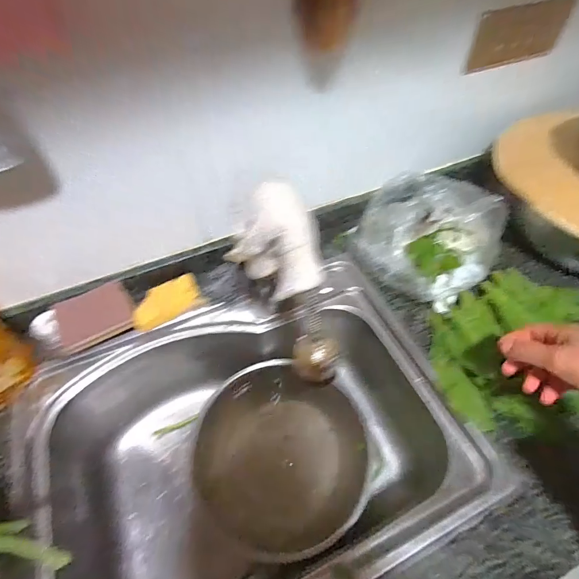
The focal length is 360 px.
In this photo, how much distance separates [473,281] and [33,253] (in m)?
0.786

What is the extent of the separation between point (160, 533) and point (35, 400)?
284mm

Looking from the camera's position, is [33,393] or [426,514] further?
[33,393]

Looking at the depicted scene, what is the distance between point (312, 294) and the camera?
2.046 ft

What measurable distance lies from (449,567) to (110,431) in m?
0.527

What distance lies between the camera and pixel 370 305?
0.606 metres

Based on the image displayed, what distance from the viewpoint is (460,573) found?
383mm

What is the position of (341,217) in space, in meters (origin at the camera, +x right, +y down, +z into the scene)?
(0.098, -0.135, 0.674)

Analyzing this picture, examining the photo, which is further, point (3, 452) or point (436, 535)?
point (3, 452)

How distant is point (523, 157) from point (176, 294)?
2.119ft

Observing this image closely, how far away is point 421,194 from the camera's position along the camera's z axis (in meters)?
0.594

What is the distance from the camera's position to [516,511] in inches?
16.50

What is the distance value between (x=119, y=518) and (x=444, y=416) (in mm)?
523

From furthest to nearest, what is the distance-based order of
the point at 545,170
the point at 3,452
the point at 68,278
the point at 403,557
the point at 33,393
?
the point at 68,278 > the point at 545,170 > the point at 33,393 > the point at 3,452 > the point at 403,557

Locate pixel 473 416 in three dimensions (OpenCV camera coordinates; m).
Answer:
(0.247, 0.170, 0.479)

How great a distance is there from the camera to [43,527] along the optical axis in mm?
423

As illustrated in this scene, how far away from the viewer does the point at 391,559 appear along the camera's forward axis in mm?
387

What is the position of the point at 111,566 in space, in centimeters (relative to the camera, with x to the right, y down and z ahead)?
(-25.1, 39.2, 50.3)

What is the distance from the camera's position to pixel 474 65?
0.566m

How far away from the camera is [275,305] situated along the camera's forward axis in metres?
0.613

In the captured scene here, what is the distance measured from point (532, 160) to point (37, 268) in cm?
92.8

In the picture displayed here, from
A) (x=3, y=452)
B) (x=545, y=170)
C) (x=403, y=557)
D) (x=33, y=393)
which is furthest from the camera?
(x=545, y=170)

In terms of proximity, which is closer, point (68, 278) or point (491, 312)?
point (491, 312)
